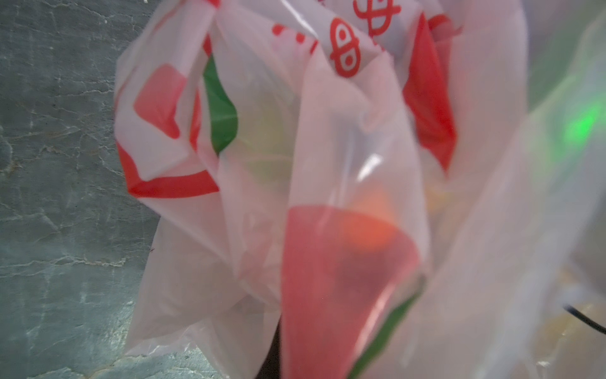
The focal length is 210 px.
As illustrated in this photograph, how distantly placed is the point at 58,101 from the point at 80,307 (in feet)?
0.41

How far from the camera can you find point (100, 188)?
0.14 metres

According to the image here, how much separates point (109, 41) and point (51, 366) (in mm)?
199

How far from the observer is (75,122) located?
140 millimetres

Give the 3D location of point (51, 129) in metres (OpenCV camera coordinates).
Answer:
(-0.161, -0.031, 0.136)

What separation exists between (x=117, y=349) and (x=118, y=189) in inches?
3.84

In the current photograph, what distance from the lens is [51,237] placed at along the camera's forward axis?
131 millimetres

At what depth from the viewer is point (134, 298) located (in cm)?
14.3

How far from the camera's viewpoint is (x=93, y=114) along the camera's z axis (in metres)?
0.14

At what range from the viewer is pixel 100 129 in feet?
0.48

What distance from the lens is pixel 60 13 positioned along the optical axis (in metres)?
0.14

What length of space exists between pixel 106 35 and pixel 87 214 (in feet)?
0.39

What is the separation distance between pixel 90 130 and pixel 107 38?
2.56 inches

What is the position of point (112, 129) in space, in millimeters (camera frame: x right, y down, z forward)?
(-133, -34, 147)

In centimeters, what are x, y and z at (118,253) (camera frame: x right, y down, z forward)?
(-12.3, 4.5, 14.2)

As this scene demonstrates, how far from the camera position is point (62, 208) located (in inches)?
5.28

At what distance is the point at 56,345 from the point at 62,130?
12.4cm

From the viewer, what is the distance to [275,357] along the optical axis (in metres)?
0.07
